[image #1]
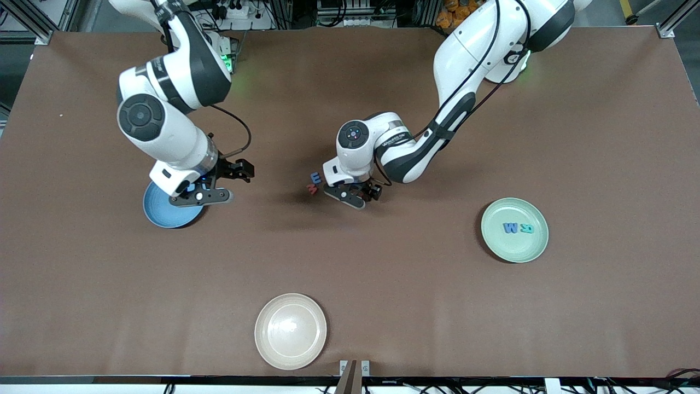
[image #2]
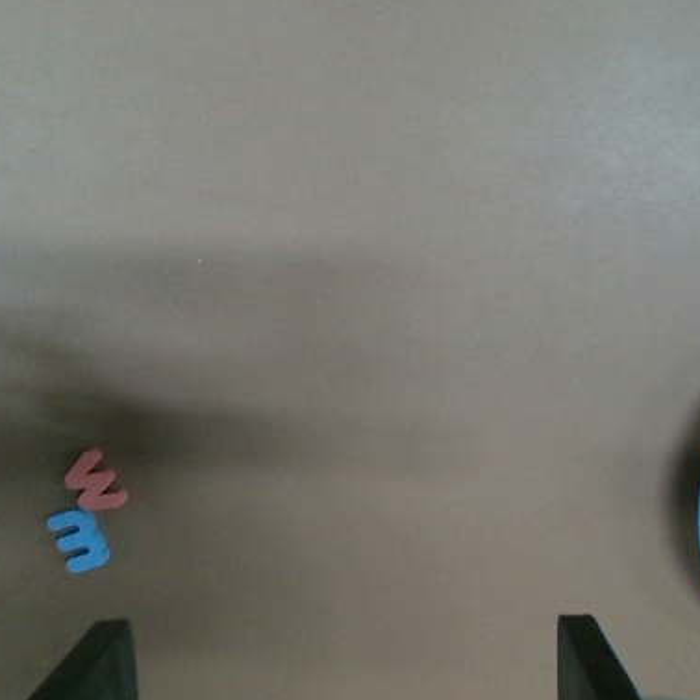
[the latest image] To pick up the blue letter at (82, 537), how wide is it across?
2.7 cm.
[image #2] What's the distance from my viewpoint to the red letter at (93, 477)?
39.7 cm.
